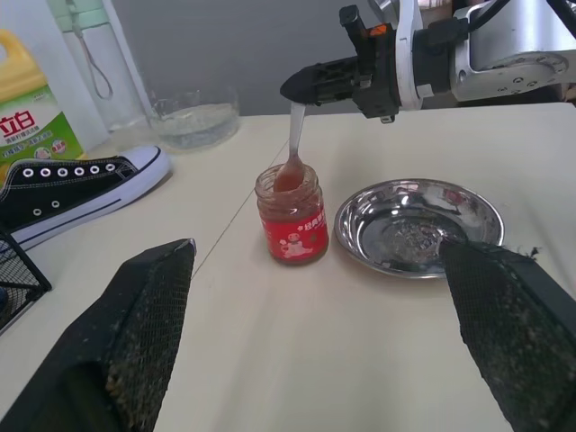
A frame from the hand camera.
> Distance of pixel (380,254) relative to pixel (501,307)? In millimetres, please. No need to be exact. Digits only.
245
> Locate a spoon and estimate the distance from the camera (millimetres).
(292,153), 322 millimetres
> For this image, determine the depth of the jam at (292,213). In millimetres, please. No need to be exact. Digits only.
286
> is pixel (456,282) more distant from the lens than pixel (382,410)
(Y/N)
N
